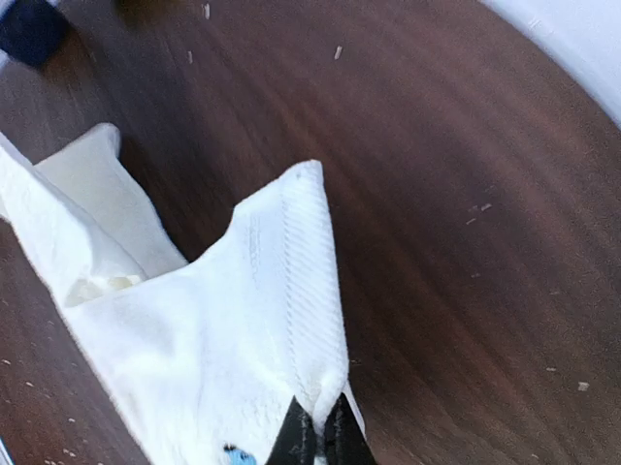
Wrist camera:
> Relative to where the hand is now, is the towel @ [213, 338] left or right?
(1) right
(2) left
(2) left
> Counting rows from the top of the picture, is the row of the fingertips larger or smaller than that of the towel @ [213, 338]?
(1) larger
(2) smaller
(1) larger
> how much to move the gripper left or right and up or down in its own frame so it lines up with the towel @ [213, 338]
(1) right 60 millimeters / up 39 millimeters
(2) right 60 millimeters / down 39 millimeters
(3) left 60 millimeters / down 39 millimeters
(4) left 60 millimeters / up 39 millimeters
(3) left 60 millimeters / down 39 millimeters
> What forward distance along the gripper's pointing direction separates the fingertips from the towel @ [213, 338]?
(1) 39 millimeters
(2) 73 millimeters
(2) 73 millimeters
